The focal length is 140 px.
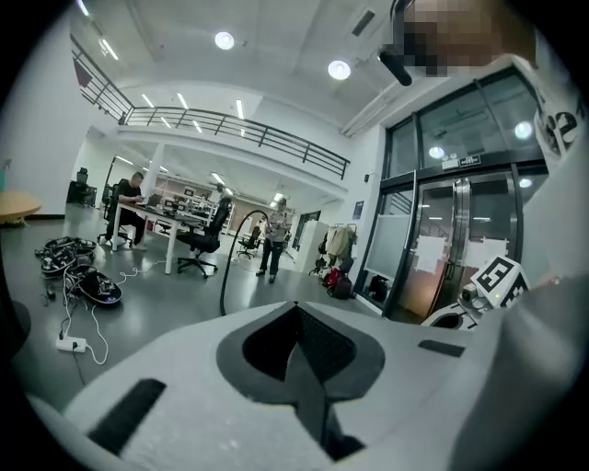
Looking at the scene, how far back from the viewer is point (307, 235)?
15.188 feet

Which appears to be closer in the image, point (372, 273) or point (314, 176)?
point (372, 273)

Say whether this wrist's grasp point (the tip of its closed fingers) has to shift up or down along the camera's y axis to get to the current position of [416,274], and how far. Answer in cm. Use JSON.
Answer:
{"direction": "down", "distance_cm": 58.6}

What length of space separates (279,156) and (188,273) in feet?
10.396

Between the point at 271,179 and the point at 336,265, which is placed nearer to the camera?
the point at 336,265

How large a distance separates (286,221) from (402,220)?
7.314 feet

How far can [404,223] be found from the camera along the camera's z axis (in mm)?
2219

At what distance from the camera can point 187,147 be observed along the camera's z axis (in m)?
2.666

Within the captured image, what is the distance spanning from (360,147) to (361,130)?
0.675m

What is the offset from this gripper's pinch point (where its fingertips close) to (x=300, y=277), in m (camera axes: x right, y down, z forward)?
(0.124, 1.007, 3.244)

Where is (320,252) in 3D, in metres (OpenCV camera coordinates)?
(0.720, 0.501, 3.846)

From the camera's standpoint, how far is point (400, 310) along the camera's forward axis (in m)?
1.823

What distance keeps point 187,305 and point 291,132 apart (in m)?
4.594

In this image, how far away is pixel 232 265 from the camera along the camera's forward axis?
8.856 feet

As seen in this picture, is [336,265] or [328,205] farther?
[328,205]

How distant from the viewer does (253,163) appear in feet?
10.329

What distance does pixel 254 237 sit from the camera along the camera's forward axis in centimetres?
455.7

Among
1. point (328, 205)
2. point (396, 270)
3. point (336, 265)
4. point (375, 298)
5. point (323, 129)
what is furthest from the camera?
point (328, 205)

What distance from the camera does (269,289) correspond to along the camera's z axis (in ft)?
7.089

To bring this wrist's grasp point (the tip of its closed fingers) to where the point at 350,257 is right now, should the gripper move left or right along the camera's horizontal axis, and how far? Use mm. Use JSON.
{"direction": "right", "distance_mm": 1099}

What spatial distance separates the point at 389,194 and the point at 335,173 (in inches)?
69.83

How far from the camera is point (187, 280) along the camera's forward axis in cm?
151.4

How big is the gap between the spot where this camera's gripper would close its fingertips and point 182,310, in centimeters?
153.5

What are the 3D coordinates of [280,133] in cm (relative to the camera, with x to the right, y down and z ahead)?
(-42.9, -291.1, 346.0)

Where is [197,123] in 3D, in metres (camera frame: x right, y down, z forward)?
(-2.866, -3.268, 2.899)

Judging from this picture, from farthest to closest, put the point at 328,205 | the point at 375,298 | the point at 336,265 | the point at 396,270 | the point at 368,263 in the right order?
the point at 328,205 → the point at 336,265 → the point at 368,263 → the point at 375,298 → the point at 396,270

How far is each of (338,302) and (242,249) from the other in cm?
409.9
